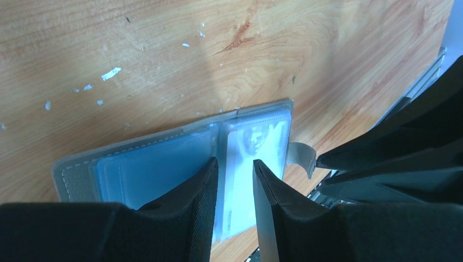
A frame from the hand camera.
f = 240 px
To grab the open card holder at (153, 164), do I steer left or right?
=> left
